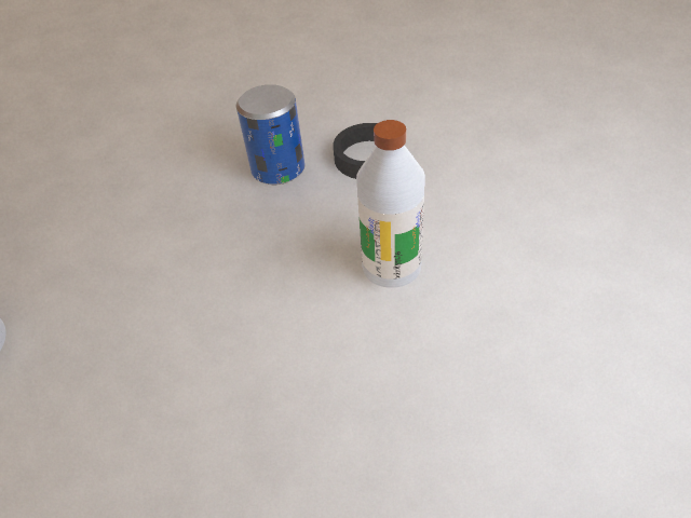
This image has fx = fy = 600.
Prompt: So how far is the surface at x=266, y=78 from the surface at x=222, y=108?
[A] 5.9 centimeters [B] 10.2 centimeters [C] 17.4 centimeters
Response: B

Prompt: So how far is the bottle at x=391, y=208 from the can at x=271, y=134?
[A] 16.3 centimeters [B] 23.2 centimeters
Response: B

Prompt: So how far is the surface at x=209, y=268 from the surface at x=420, y=419?
[A] 30.5 centimeters [B] 62.6 centimeters [C] 21.3 centimeters [D] 43.7 centimeters
Response: A

